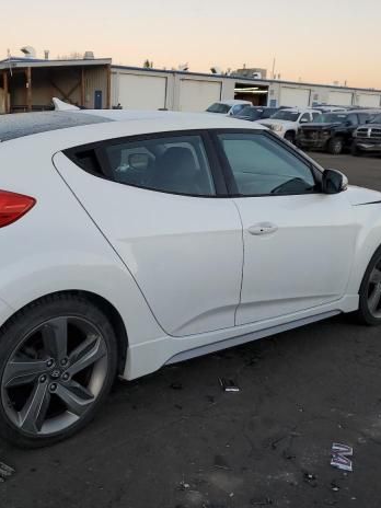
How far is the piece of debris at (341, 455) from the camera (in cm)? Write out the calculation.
Edges: (341, 443), (341, 470)
Actual span: about 13.0 cm
Span in pixels = 470 - 443 = 27 px
Focal length: about 580 px
Distance = focal length * actual span / span in pixels = 580 * 13.0 / 27 = 279.3 cm
